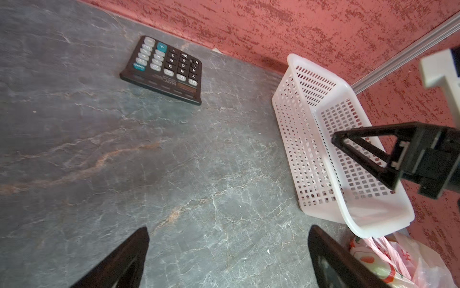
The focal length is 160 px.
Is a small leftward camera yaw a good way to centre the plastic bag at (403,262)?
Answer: no
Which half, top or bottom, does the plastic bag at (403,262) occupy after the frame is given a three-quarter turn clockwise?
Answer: top
